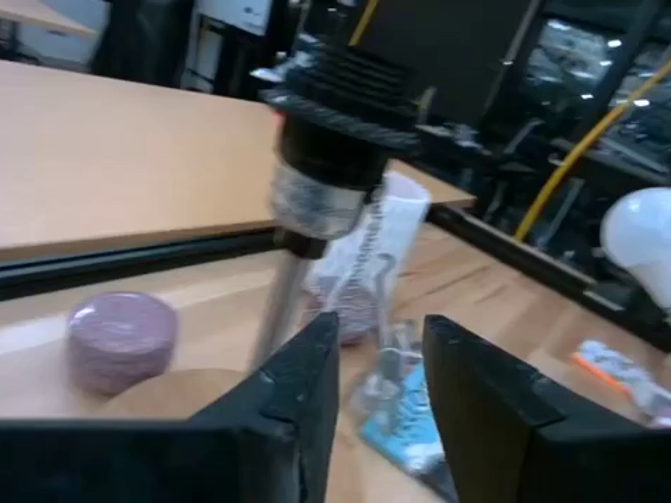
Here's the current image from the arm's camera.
1. What's the front-to-back distance from the single black socket post at [333, 104] to pixel [596, 99], relative to the camera? Give it in centimetres. Number only.
86.0
2. Could you check if pixel [193, 180] is closer to the camera than 38 cm?
No.
3. Between pixel [501, 442] and pixel [256, 32], which is further from where the shot was taken?
pixel [256, 32]
4. How far is pixel [667, 287] from where the picture was taken? Give it in centimetres. Number only.
29.1
5. please estimate depth for pixel [270, 42]
Give it in centimetres. Number only.
337.8
6. What's the z-distance of pixel [74, 372] from the camera? Give it in centimetres. Number only.
25.2
